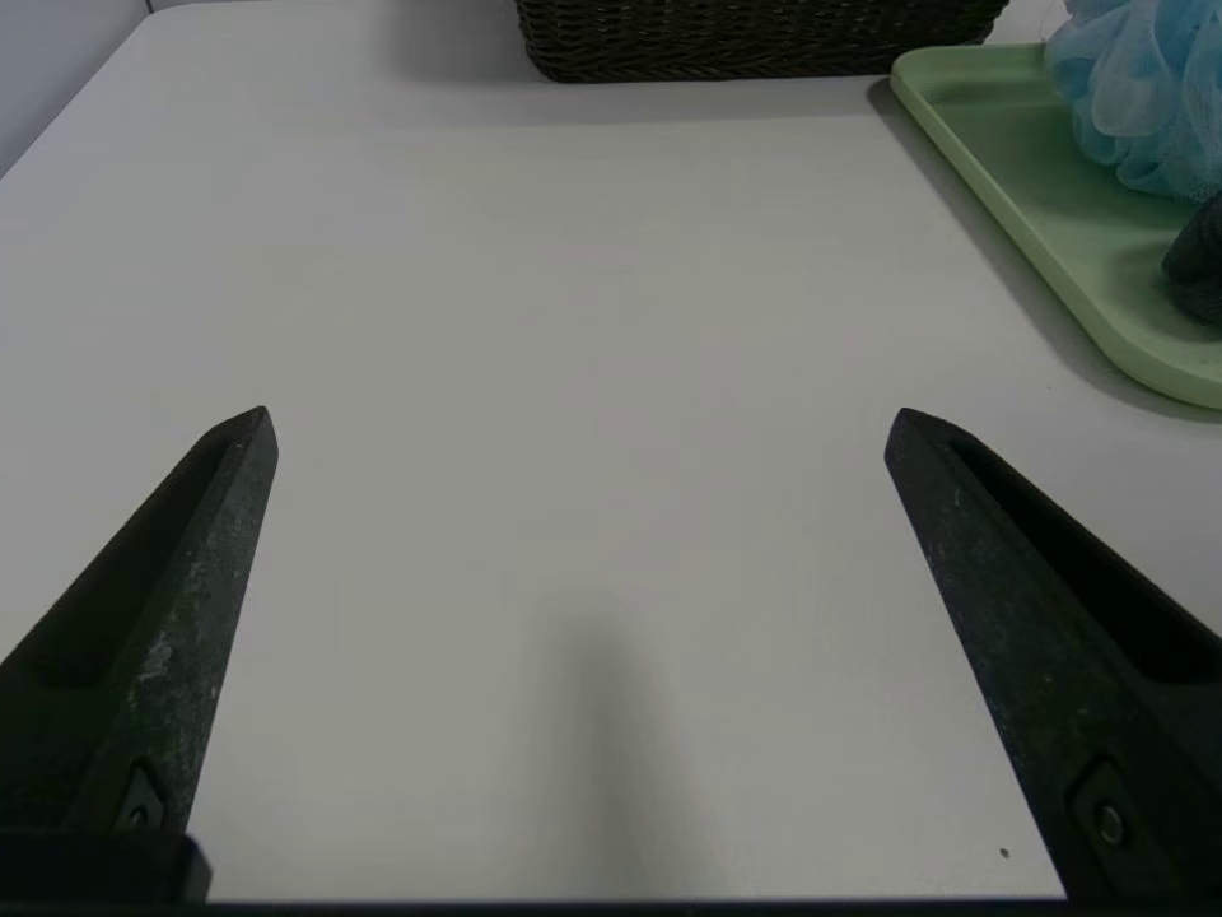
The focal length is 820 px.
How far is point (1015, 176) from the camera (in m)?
0.341
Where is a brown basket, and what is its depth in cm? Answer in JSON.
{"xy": [598, 40], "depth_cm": 40.5}
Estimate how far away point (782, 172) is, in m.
0.356
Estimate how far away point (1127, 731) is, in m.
0.071
